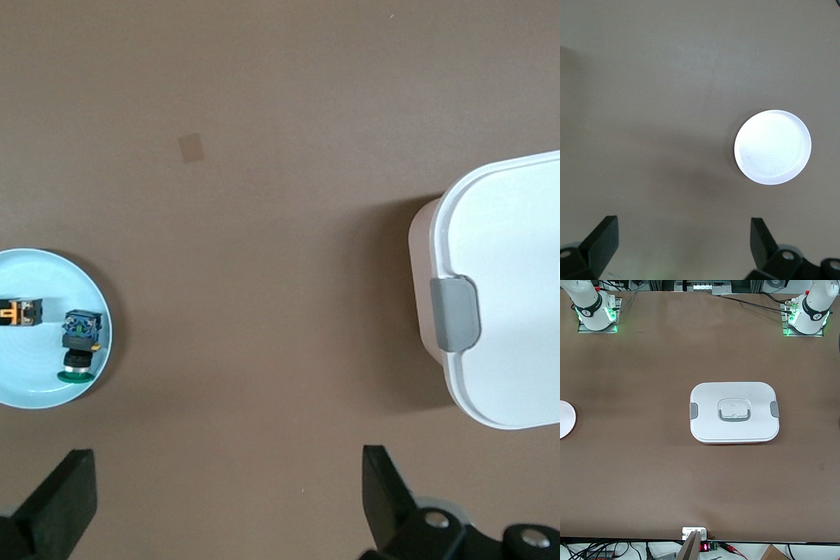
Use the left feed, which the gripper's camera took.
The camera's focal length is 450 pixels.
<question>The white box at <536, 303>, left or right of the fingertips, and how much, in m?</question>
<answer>0.247 metres right, roughly.</answer>
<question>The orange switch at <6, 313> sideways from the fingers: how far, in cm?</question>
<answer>26.2 centimetres left, approximately.</answer>
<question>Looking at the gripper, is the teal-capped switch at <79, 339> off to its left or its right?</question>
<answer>That's left.</answer>
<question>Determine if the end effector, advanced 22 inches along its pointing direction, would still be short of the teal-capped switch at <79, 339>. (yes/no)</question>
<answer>no</answer>
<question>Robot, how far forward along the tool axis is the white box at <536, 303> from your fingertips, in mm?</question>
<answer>224 millimetres more.</answer>
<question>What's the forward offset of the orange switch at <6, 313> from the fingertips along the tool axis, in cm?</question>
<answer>31.7 centimetres.</answer>
